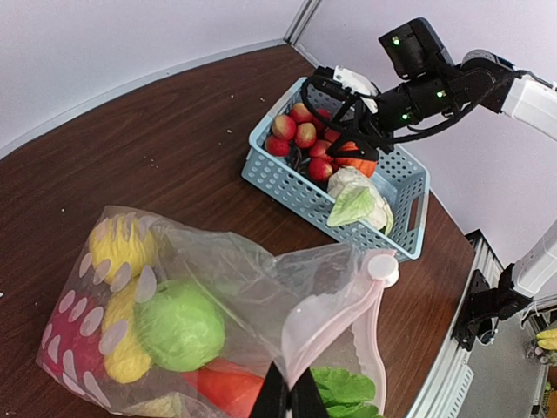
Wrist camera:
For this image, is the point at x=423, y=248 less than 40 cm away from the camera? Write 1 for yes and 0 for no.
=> 0
